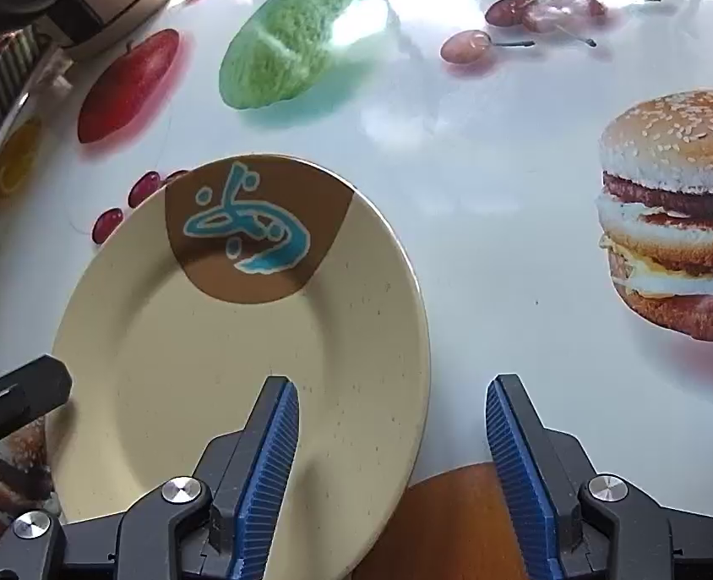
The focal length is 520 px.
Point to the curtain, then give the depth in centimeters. not found
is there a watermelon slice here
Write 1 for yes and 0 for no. 0
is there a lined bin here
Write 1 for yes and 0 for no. 0
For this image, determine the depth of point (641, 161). 13.1 cm
